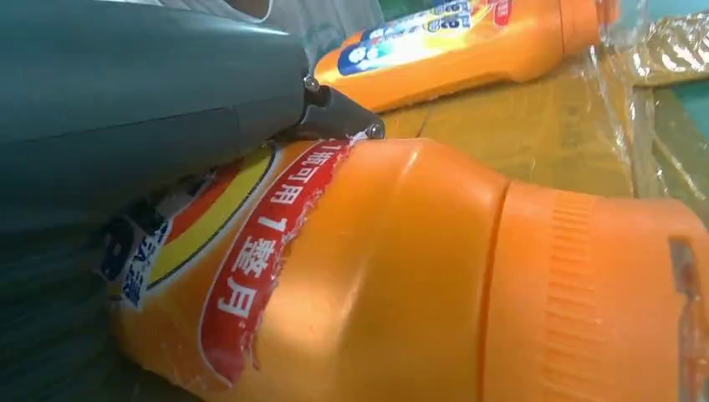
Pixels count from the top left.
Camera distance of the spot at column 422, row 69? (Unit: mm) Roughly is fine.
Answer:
roughly 308mm
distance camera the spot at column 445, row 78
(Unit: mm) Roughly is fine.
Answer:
roughly 306mm
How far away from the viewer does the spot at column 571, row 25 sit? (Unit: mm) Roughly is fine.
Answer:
roughly 255mm
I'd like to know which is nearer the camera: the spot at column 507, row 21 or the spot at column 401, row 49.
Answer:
the spot at column 507, row 21
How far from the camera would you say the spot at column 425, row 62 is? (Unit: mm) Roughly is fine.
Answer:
roughly 303mm
